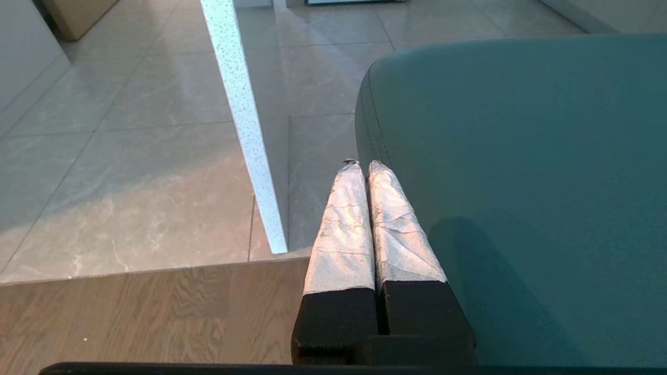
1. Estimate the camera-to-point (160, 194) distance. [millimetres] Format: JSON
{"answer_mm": 1011}
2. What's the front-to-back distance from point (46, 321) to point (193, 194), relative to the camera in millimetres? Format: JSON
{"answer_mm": 259}
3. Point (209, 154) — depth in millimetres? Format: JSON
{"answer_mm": 1134}
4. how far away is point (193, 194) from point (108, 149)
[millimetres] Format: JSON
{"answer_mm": 422}
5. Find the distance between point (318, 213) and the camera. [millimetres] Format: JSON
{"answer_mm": 957}
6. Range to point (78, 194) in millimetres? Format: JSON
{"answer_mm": 1012}
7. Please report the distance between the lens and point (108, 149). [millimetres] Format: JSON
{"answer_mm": 1160}
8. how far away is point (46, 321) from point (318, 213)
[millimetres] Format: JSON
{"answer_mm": 683}
